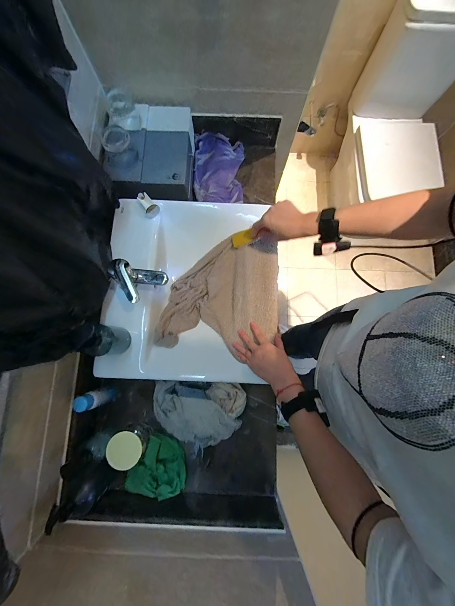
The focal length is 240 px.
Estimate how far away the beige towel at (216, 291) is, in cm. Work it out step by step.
Edges: (156, 324), (278, 323)
Physical size ~ 33.0 cm
Apparent size = sqrt((278 - 156)**2 + (324 - 323)**2) = 122 px
Distance from the camera = focal length * physical size / apparent size = 240 * 33.0 / 122 = 64.9 cm
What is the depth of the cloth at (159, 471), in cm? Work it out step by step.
Edges: (158, 433), (158, 501)
Physical size ~ 17.9 cm
Apparent size = 501 - 433 = 68 px
Distance from the camera = focal length * physical size / apparent size = 240 * 17.9 / 68 = 63.2 cm
